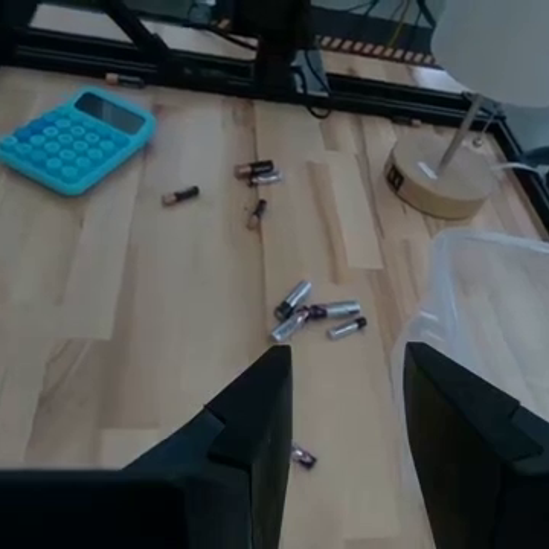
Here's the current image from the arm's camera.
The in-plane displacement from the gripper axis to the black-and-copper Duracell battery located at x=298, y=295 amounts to 0.2 inches to the left and 5.2 inches down.
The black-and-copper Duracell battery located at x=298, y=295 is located 15.0 inches from the end effector's fingertips.
